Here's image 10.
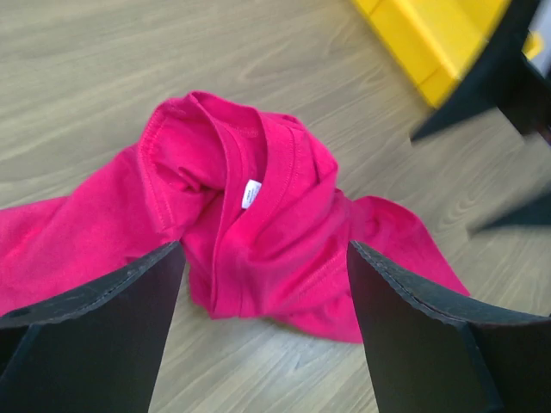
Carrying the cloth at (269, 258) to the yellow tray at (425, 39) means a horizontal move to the right in the frame.
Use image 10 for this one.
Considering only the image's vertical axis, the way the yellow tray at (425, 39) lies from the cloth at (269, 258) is up.
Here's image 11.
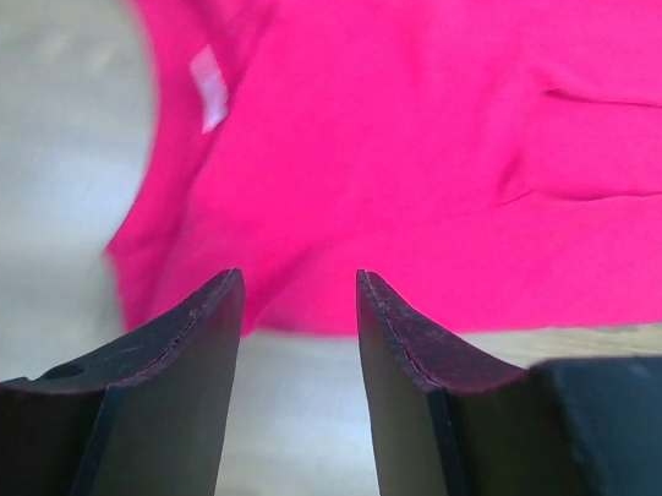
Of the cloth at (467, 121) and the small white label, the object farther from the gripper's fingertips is the cloth.
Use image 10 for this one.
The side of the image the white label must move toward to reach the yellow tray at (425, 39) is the right.
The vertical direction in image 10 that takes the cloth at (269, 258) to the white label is up.
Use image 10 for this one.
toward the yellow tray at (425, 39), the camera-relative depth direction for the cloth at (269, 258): farther
